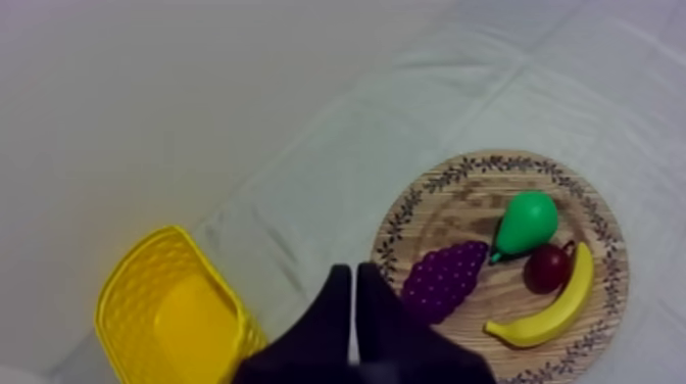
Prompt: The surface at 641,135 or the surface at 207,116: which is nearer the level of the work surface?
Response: the surface at 641,135

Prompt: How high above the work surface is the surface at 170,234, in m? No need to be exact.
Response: 0.10 meters

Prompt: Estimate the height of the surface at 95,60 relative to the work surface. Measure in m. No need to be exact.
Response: 0.31 meters

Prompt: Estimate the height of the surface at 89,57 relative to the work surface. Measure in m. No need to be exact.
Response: 0.32 meters

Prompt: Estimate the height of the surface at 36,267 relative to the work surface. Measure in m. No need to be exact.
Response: 0.17 meters

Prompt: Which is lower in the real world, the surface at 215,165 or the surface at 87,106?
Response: the surface at 215,165

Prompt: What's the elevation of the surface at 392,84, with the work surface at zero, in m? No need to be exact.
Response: 0.00 meters

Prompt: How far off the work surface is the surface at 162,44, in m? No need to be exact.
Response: 0.27 meters

